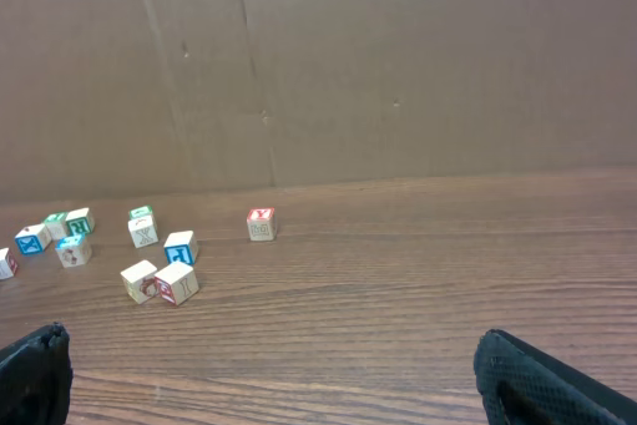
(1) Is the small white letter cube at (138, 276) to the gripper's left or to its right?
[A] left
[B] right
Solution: [A] left
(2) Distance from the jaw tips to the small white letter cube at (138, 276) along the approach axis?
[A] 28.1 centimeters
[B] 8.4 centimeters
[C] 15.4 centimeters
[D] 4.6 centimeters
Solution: [A] 28.1 centimeters
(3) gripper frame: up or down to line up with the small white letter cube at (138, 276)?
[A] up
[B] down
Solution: [B] down
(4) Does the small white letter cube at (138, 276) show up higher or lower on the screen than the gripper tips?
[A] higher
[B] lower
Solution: [A] higher
